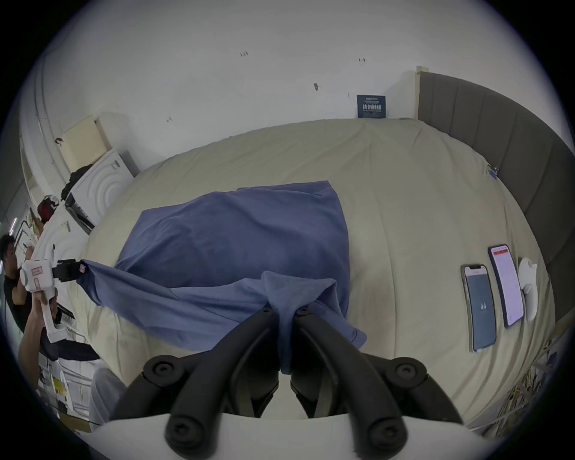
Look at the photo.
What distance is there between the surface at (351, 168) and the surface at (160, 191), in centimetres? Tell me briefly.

distance from the surface at (351, 168) to the surface at (160, 191) is roughly 70.5 centimetres

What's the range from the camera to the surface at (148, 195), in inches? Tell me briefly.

The distance from the camera to the surface at (148, 195) is 22.9 inches.

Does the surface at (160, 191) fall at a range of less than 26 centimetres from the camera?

Nope.

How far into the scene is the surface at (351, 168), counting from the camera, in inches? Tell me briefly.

Relative to the camera, the surface at (351, 168) sits at a depth of 15.1 inches.

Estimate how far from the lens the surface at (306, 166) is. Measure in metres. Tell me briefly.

The surface at (306, 166) lies at roughly 0.428 metres from the camera.

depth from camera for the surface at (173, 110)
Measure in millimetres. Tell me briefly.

The surface at (173, 110) lies at roughly 780 millimetres from the camera.

